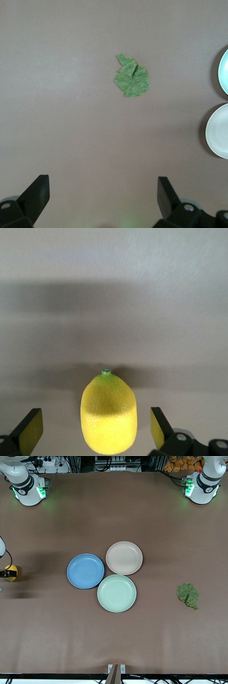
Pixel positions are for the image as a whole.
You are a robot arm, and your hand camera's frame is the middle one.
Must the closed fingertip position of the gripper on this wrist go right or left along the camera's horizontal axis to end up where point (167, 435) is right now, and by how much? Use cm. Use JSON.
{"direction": "right", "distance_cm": 4.8}

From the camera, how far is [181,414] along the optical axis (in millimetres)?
233

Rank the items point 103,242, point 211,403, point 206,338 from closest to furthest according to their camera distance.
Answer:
point 103,242 < point 206,338 < point 211,403

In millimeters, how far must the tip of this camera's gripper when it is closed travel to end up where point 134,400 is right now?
45

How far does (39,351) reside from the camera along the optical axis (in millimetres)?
209

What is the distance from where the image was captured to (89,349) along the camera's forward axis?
0.680 feet

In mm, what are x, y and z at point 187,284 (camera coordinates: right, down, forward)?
(73, -57, 183)

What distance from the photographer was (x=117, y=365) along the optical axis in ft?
0.700

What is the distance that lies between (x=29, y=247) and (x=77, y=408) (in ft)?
0.623

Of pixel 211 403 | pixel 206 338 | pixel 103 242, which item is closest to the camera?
pixel 103 242

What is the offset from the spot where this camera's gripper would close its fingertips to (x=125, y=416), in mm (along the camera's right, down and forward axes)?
(26, 9, 9)

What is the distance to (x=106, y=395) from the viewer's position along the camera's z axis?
0.176 m

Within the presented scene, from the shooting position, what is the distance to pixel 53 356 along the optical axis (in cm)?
21.1

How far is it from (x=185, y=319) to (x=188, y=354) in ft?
0.132

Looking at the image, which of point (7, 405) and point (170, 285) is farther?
point (7, 405)

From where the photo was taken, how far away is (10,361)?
0.213 meters

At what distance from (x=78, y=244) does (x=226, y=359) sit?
19.9 centimetres

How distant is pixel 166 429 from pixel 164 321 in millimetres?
112

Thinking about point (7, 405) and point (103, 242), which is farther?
point (7, 405)

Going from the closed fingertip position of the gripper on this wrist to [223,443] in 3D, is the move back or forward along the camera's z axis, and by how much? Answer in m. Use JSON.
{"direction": "back", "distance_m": 0.067}

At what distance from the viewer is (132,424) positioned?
0.178 metres

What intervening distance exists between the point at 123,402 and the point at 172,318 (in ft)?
0.327

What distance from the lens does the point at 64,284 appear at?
0.606 ft

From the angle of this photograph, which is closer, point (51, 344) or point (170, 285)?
point (170, 285)

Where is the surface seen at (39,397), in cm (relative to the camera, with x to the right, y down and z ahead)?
(-9.4, 7.0, 22.9)

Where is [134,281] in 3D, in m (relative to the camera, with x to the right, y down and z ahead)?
(0.020, -0.060, 0.183)

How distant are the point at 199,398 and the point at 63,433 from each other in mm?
182
